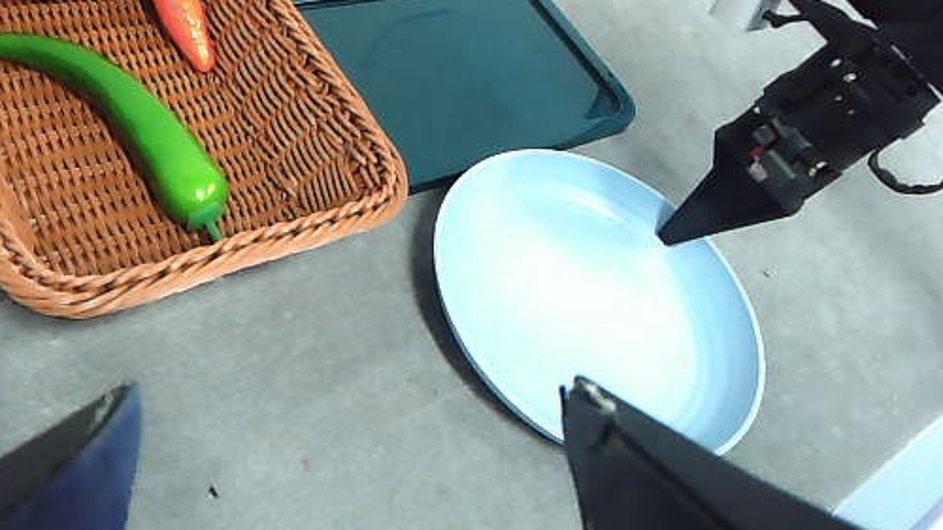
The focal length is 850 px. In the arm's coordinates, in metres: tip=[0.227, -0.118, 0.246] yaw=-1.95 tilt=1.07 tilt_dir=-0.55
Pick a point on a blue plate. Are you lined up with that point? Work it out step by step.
Blue plate: at (568, 280)
Going straight down, the gripper lands: below the image
Error right in the image ≈ 0.196 m
Error up in the image ≈ 0.228 m
Image right, in the arm's axes = (cos(yaw), sin(yaw)) = (cos(-1.95), sin(-1.95)) = (-0.370, -0.929)
Image up, in the arm's axes = (-sin(yaw), cos(yaw)) = (0.929, -0.370)
Move = error right × image right + error up × image up = 0.196 × (-0.370, -0.929) + 0.228 × (0.929, -0.370) = (0.139, -0.266) m
New position = tip + move = (0.227, -0.118) + (0.139, -0.266) = (0.366, -0.384) m
Distance to move = √(0.139² + (-0.266)²) = 0.300 m
Lined up (within 0.02 m)? 0.300 ≥ 0.02, so no
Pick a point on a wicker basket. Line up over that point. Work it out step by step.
Wicker basket: at (306, 185)
Going straight down, the gripper lands: below the image
Error right in the image ≈ 0.035 m
Error up in the image ≈ 0.236 m
Image right, in the arm's axes = (cos(yaw), sin(yaw)) = (cos(-1.95), sin(-1.95)) = (-0.370, -0.929)
Image up, in the arm's axes = (-sin(yaw), cos(yaw)) = (0.929, -0.370)
Move = error right × image right + error up × image up = 0.035 × (-0.370, -0.929) + 0.236 × (0.929, -0.370) = (0.206, -0.120) m
New position = tip + move = (0.227, -0.118) + (0.206, -0.120) = (0.433, -0.238) m
Distance to move = √(0.206² + (-0.120)²) = 0.238 m
Already lined up (within 0.02 m)? 0.238 ≥ 0.02, so no
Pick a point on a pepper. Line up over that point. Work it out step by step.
Pepper: at (117, 115)
Going straight down, the gripper lands: below the image
Error right in the image ≈ -0.062 m
Error up in the image ≈ 0.241 m
Image right, in the arm's axes = (cos(yaw), sin(yaw)) = (cos(-1.95), sin(-1.95)) = (-0.370, -0.929)
Image up, in the arm's axes = (-sin(yaw), cos(yaw)) = (0.929, -0.370)
Move = error right × image right + error up × image up = -0.062 × (-0.370, -0.929) + 0.241 × (0.929, -0.370) = (0.247, -0.032) m
New position = tip + move = (0.227, -0.118) + (0.247, -0.032) = (0.474, -0.150) m
Distance to move = √(0.247² + (-0.032)²) = 0.249 m
Already lined up (within 0.02 m)? 0.249 ≥ 0.02, so no
